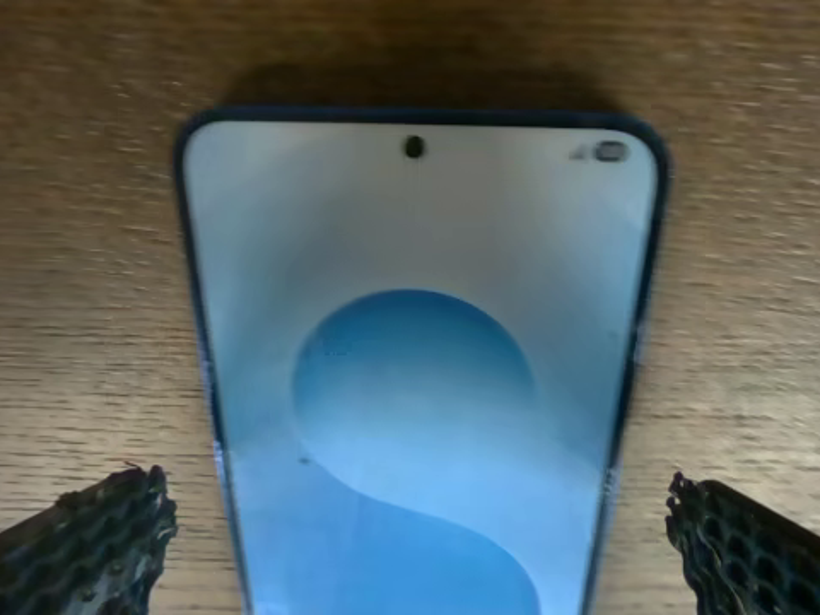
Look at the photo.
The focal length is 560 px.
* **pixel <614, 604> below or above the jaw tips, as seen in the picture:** below
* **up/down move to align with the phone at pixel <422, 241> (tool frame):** up by 4.3 centimeters
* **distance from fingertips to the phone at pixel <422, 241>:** 4.5 centimeters
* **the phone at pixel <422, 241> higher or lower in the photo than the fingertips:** higher
